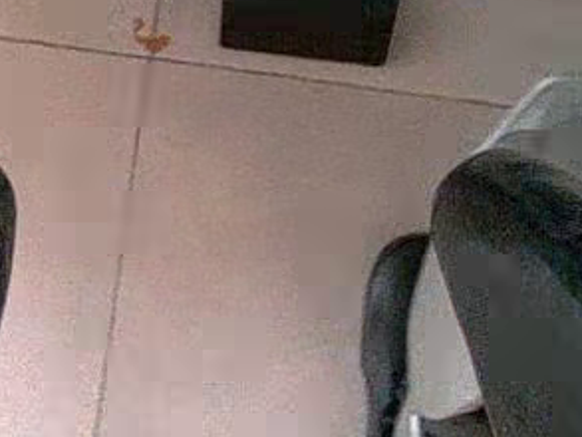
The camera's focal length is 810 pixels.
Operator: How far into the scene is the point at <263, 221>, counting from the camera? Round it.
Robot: It's about 54 cm away.
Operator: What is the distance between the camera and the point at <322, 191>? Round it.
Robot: That's 54 cm.
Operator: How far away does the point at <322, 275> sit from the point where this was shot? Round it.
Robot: About 54 cm.
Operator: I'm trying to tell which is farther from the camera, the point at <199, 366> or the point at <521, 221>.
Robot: The point at <199, 366> is further.
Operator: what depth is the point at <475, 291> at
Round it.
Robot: Its depth is about 10 cm.
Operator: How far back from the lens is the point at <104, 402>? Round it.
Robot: 55 cm, roughly.
